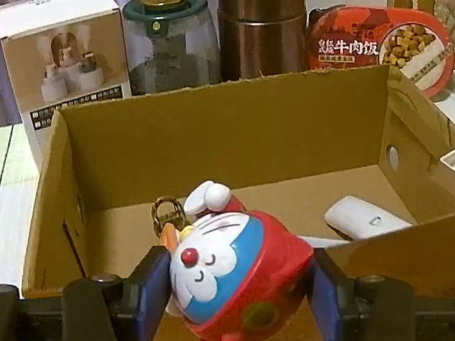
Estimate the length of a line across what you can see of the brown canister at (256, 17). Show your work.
Physical span ≈ 10.7 cm
Opposite edges: (218, 19), (305, 16)
Span in pixels = √((305 - 218)² + (19 - 16)²) = 87 px
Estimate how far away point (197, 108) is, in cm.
44.5
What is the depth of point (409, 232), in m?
0.282
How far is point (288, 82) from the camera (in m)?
0.451
